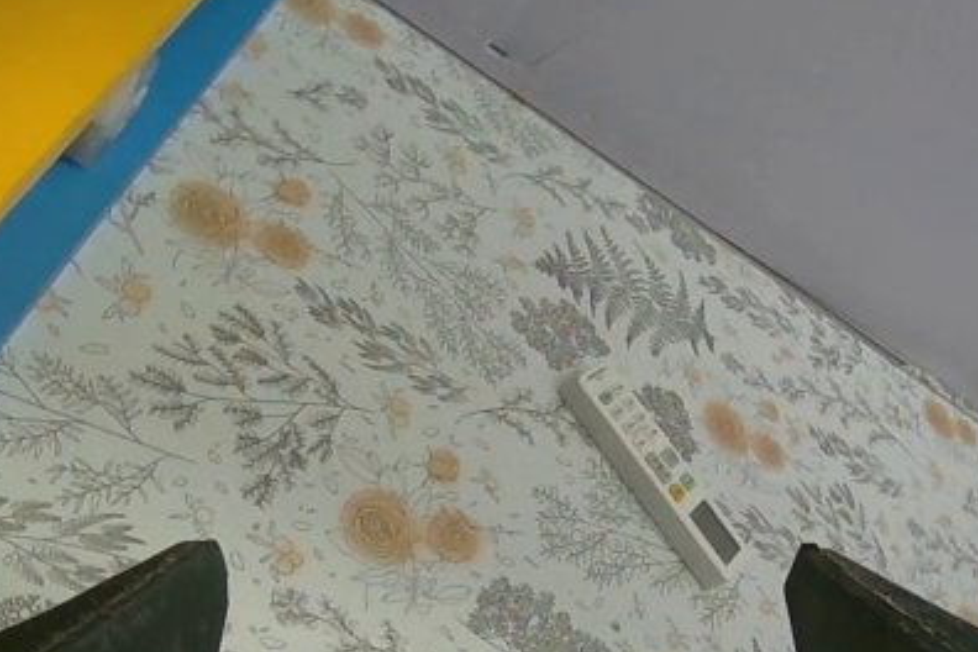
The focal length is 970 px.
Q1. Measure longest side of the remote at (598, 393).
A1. 146 mm.

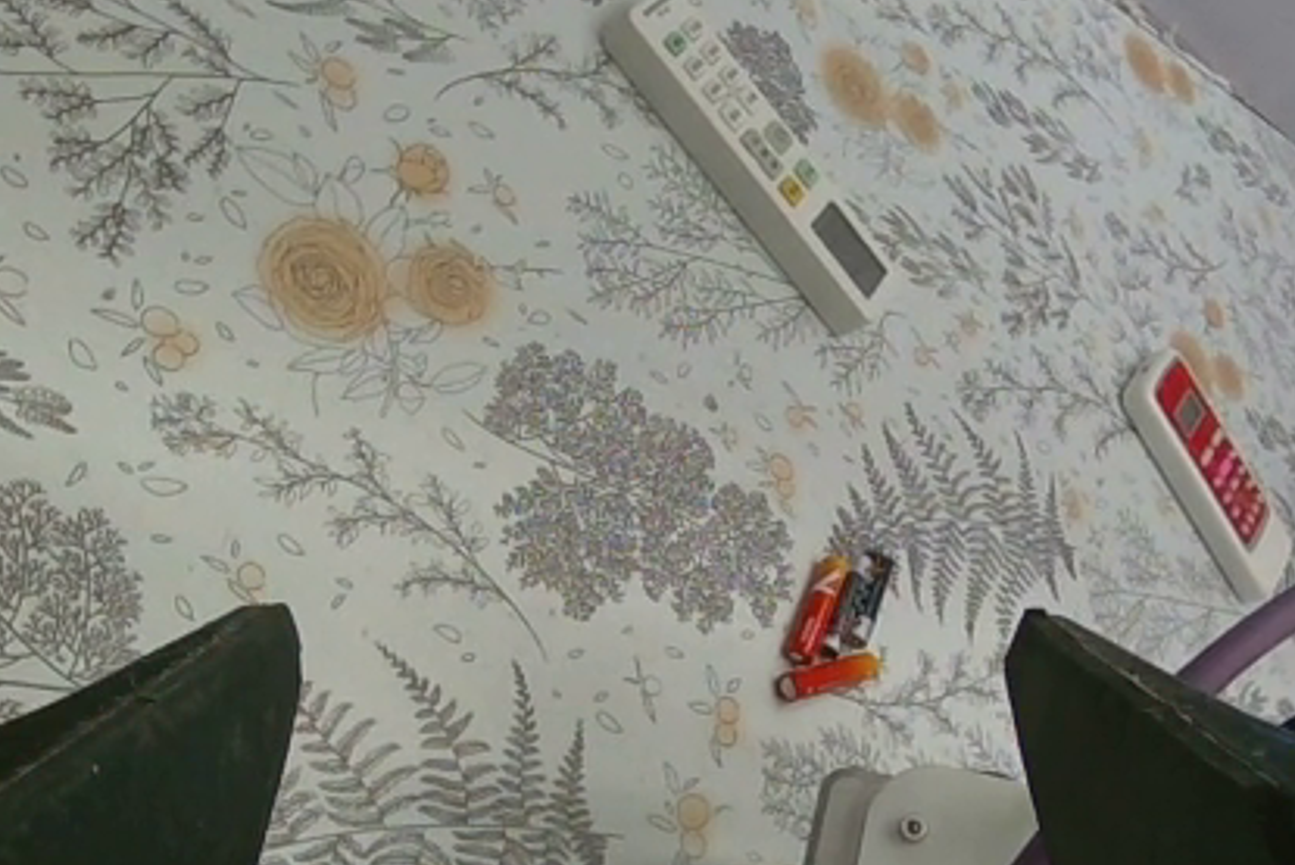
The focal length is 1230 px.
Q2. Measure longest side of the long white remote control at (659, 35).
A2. 146 mm.

